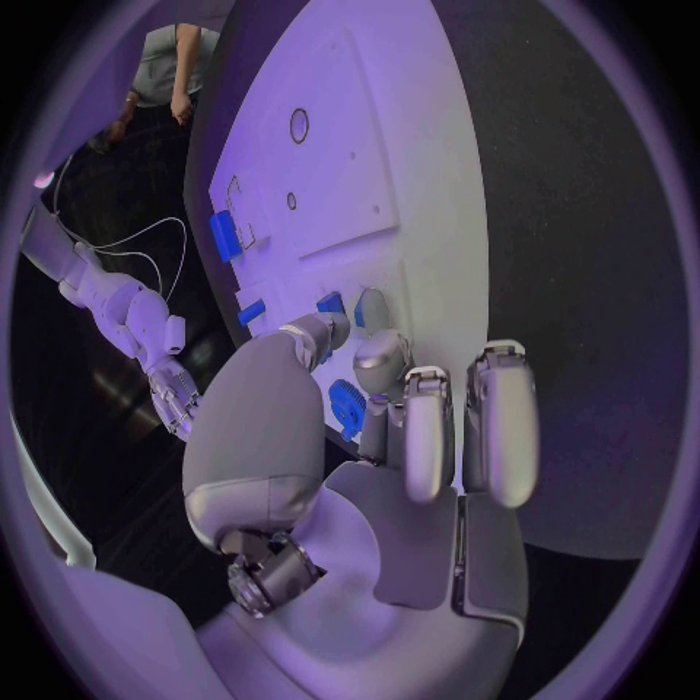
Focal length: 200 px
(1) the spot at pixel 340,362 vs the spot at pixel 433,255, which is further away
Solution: spot at pixel 340,362
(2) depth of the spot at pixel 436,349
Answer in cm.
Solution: 13.3
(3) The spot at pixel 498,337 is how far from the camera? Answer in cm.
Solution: 10.0
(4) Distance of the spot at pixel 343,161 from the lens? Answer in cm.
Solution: 10.4
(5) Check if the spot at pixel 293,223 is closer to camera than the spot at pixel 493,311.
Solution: no
